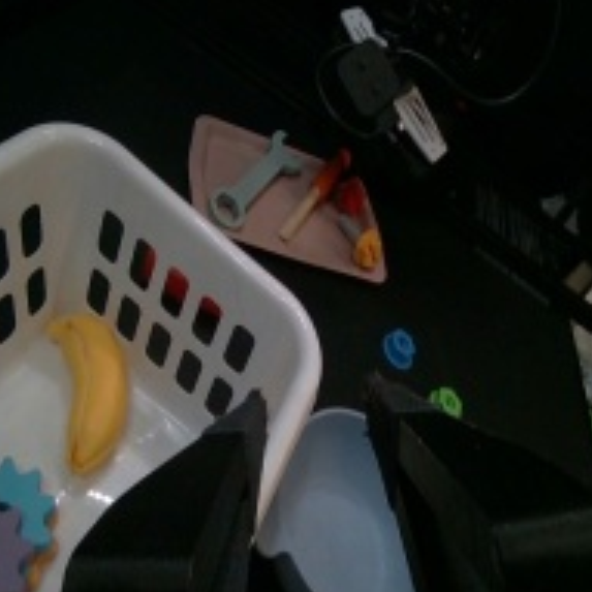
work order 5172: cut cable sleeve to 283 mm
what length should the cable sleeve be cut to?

283 mm

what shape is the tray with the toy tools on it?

it's shaped like a wedge or fan with rounded corners.

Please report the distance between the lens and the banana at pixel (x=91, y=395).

Roughly 28.2 centimetres.

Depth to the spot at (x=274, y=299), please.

The depth is 25.0 centimetres.

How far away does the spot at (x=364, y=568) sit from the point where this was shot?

32.1 centimetres, roughly.

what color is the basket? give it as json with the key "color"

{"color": "white"}

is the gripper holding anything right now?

no, it doesn't look like it

